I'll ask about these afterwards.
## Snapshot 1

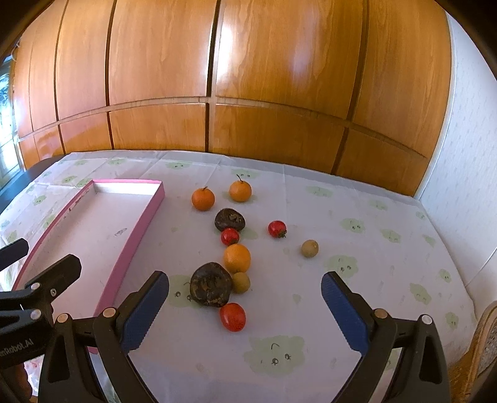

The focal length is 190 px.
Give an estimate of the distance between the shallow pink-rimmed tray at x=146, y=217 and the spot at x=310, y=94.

47.1 cm

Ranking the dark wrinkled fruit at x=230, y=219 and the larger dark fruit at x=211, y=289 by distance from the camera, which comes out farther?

The dark wrinkled fruit

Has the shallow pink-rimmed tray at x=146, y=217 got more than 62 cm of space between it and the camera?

No

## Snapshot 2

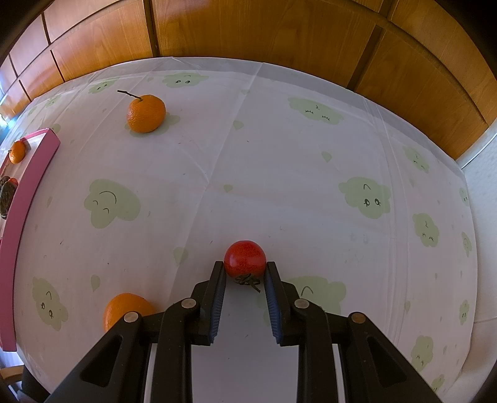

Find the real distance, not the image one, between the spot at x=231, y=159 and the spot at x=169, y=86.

15.7 cm

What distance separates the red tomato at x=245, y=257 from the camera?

10.9 cm

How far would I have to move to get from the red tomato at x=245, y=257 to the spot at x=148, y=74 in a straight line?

30.7 cm

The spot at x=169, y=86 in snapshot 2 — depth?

19.6 cm

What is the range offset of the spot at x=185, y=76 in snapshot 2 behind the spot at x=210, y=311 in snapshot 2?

13.3 cm

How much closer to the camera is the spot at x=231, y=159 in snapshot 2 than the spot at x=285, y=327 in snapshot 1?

2.9 cm

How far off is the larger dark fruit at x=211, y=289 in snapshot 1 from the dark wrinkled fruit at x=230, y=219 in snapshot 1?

12.0 cm

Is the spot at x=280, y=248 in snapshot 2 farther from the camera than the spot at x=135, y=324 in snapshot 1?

Yes

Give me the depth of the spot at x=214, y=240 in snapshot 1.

27.7 cm

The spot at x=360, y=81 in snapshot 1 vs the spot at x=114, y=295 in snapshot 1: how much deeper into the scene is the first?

17.1 cm

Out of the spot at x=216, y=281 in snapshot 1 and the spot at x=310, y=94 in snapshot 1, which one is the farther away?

The spot at x=310, y=94 in snapshot 1

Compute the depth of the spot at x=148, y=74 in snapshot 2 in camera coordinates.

21.0 cm

